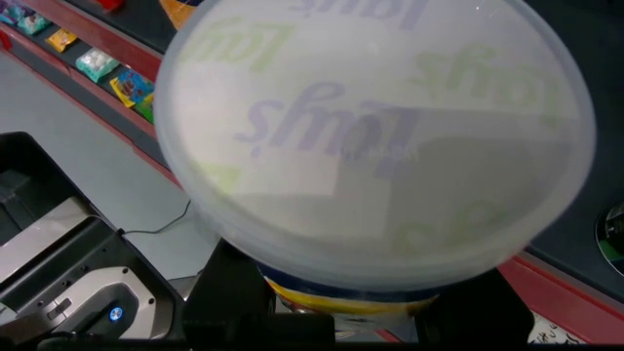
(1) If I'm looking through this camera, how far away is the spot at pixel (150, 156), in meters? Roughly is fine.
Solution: The depth is 1.31 m.
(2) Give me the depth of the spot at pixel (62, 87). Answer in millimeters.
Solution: Maybe 1527 mm.
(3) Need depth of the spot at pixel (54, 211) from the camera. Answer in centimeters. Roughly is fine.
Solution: It's roughly 45 cm from the lens.
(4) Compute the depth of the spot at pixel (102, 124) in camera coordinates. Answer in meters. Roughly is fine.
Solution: Roughly 1.43 m.
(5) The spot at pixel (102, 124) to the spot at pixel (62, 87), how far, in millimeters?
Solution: About 336 mm, straight-line.
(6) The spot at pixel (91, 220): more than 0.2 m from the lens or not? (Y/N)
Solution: Y.
